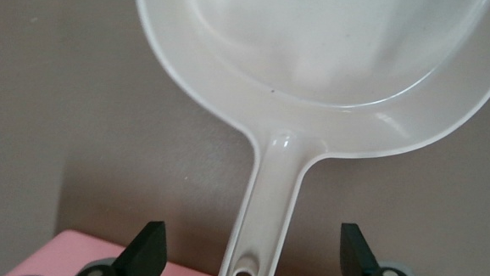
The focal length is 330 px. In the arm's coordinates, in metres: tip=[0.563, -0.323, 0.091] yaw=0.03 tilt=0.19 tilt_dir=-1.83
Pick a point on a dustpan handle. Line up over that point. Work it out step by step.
Dustpan handle: at (269, 194)
Where the gripper would land: (258, 211)
Offset right in the picture ≈ 0.006 m
Offset up in the picture ≈ 0.010 m
Picture right, in the arm's axes = (cos(yaw), sin(yaw)) = (cos(0.03), sin(0.03)) = (1.000, 0.030)
Picture up, in the arm's axes = (-sin(yaw), cos(yaw)) = (-0.030, 1.000)
Move = offset right × picture right + offset up × picture up = 0.006 × (1.000, 0.030) + 0.010 × (-0.030, 1.000) = (0.006, 0.010) m
Goal = tip + move = (0.563, -0.323) + (0.006, 0.010) = (0.569, -0.313) m
Distance to move = √(0.006² + 0.010²) = 0.012 m
Lined up before the move (within 0.02 m)? 0.012 < 0.02, so yes
